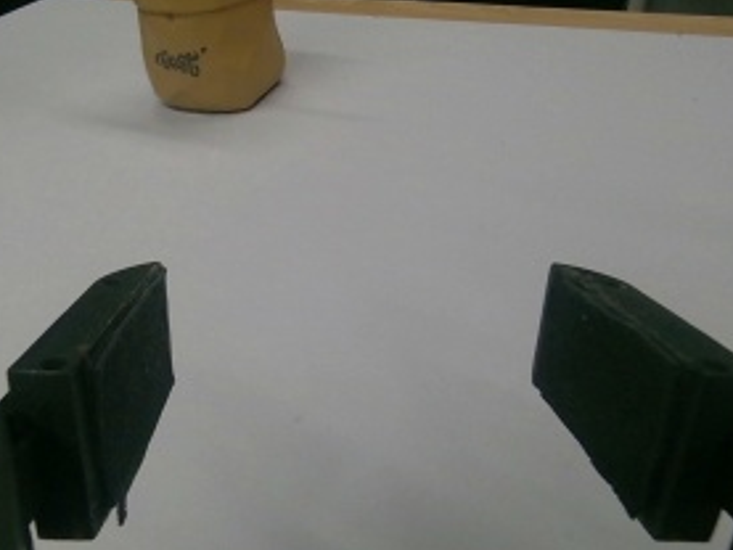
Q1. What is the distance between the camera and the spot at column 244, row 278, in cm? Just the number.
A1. 22.2

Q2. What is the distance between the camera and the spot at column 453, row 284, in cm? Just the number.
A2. 21.0

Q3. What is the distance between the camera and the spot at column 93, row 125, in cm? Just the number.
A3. 34.1

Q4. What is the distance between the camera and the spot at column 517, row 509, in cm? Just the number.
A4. 14.7

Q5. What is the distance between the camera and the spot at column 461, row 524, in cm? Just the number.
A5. 14.5

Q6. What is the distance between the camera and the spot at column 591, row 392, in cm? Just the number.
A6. 9.0

